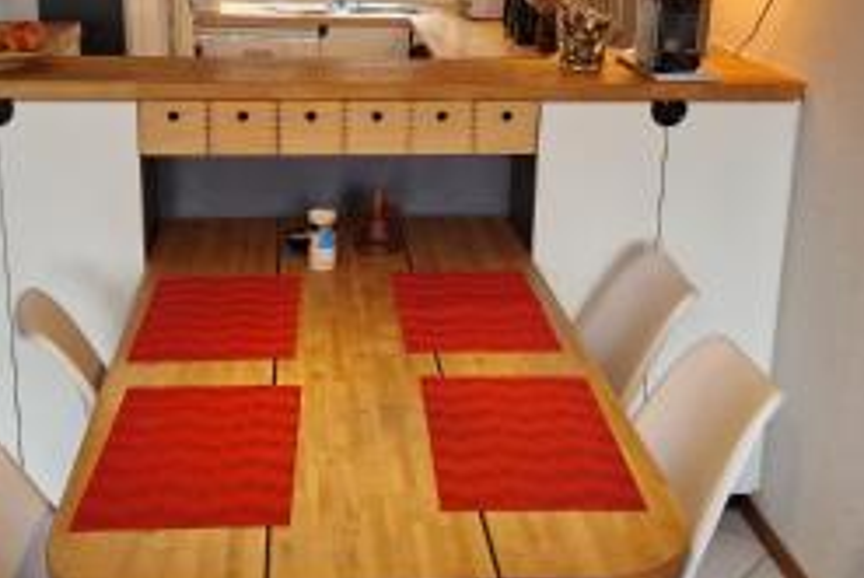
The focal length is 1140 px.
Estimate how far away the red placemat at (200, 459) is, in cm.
163.6
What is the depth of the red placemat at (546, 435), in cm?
168.8
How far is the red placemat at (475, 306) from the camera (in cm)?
219.1
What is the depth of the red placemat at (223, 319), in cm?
214.5
